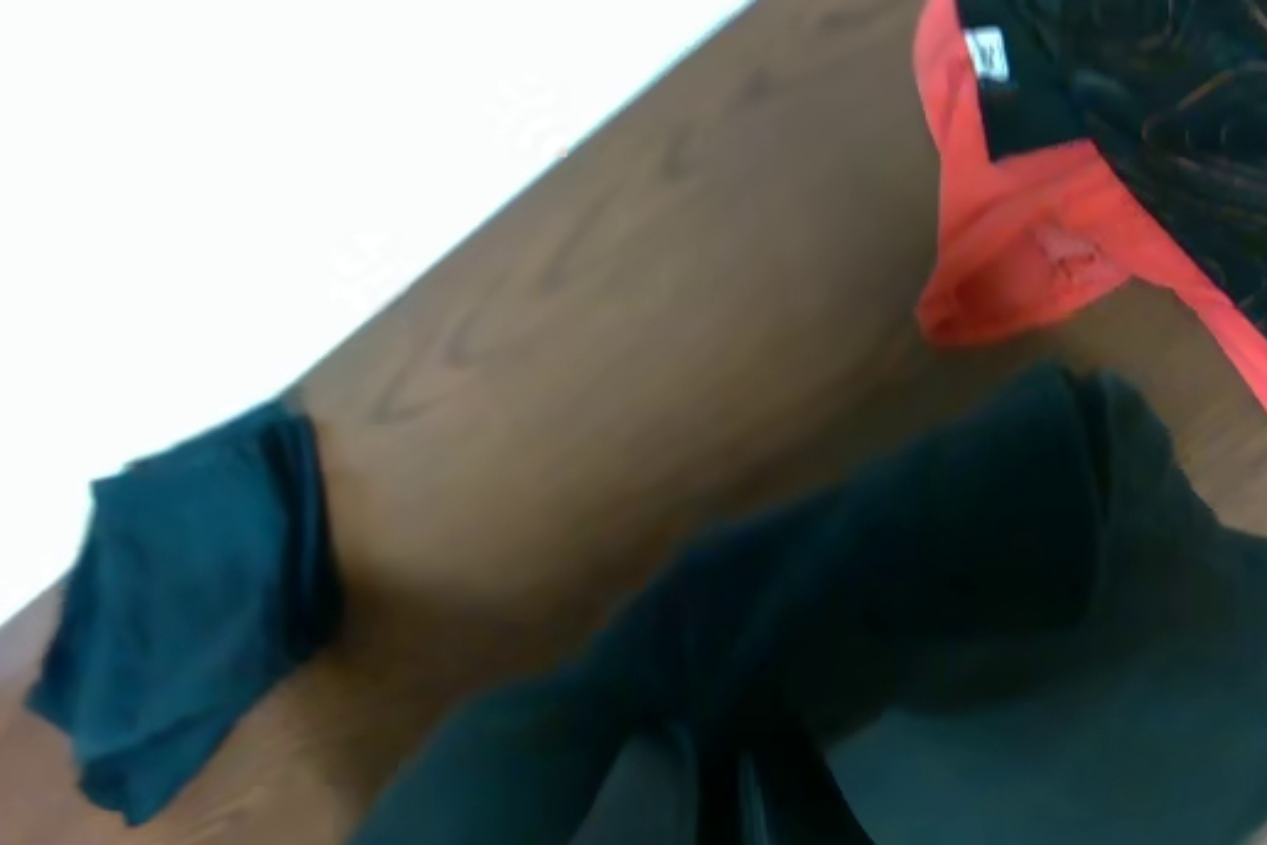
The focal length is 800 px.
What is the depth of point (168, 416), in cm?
73.4
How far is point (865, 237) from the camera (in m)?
0.56
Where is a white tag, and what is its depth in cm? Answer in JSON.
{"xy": [983, 38], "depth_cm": 53.0}
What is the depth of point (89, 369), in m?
0.66
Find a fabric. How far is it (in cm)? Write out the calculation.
Location: (202, 593)
Endpoints: (53, 723), (316, 455)
Size in the image = √((316 − 53)² + (723 − 455)²) = 375 px
Actual size ≈ 31.7 cm
Distance = focal length × actual size ÷ size in the image = 800 × 31.7 ÷ 375 = 67.6 cm
